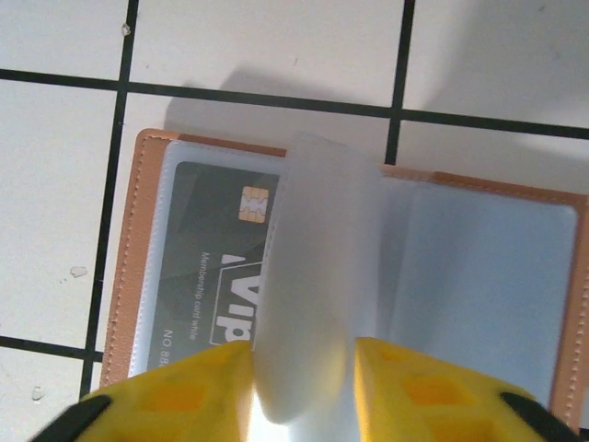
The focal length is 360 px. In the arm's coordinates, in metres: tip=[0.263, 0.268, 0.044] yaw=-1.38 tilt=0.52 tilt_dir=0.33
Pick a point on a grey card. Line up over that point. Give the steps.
Grey card: pixel (207, 267)
Going straight down, the gripper lands at: (303, 355)
Offset right in the image ≈ -0.032 m
Offset up in the image ≈ 0.023 m
Image right, in the arm's axes = (cos(yaw), sin(yaw)) = (cos(-1.38), sin(-1.38)) = (0.190, -0.982)
Image up, in the arm's axes = (-sin(yaw), cos(yaw)) = (0.982, 0.190)
Move = offset right · image right + offset up · image up = -0.032 · (0.190, -0.982) + 0.023 · (0.982, 0.190) = (0.017, 0.036) m
Target = tip + move = (0.263, 0.268) + (0.017, 0.036) = (0.280, 0.304) m
Distance to move = √(0.017² + 0.036²) = 0.040 m
Lined up before the move (within 0.02 m)? 0.040 ≥ 0.02, so no
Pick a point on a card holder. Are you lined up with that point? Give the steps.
Card holder: pixel (124, 259)
Going straight down, the gripper lands at: (303, 355)
Offset right in the image ≈ -0.063 m
Offset up in the image ≈ 0.025 m
Image right, in the arm's axes = (cos(yaw), sin(yaw)) = (cos(-1.38), sin(-1.38)) = (0.190, -0.982)
Image up, in the arm's axes = (-sin(yaw), cos(yaw)) = (0.982, 0.190)
Move = offset right · image right + offset up · image up = -0.063 · (0.190, -0.982) + 0.025 · (0.982, 0.190) = (0.013, 0.067) m
Target = tip + move = (0.263, 0.268) + (0.013, 0.067) = (0.276, 0.335) m
Distance to move = √(0.013² + 0.067²) = 0.068 m
Lined up (within 0.02 m)? 0.068 ≥ 0.02, so no
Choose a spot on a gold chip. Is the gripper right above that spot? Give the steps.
Gold chip: pixel (255, 203)
Going straight down, the gripper lands at: (303, 355)
Offset right in the image ≈ -0.016 m
Offset up in the image ≈ 0.043 m
Image right, in the arm's axes = (cos(yaw), sin(yaw)) = (cos(-1.38), sin(-1.38)) = (0.190, -0.982)
Image up, in the arm's axes = (-sin(yaw), cos(yaw)) = (0.982, 0.190)
Move = offset right · image right + offset up · image up = -0.016 · (0.190, -0.982) + 0.043 · (0.982, 0.190) = (0.039, 0.024) m
Target = tip + move = (0.263, 0.268) + (0.039, 0.024) = (0.302, 0.292) m
Distance to move = √(0.039² + 0.024²) = 0.046 m
Lined up (within 0.02 m)? 0.046 ≥ 0.02, so no
